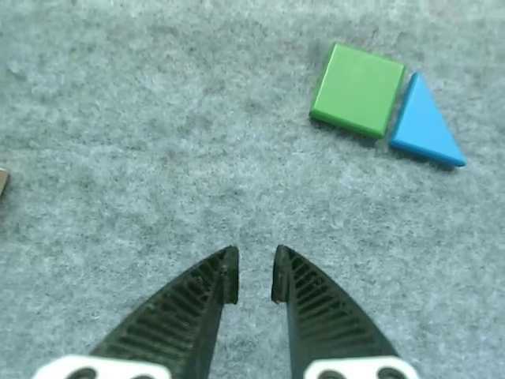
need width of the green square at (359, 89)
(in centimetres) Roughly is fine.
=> Probably around 3 centimetres.
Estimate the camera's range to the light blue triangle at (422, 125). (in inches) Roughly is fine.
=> It's 7 inches away.
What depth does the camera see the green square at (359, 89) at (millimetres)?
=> It's roughly 164 millimetres from the lens.
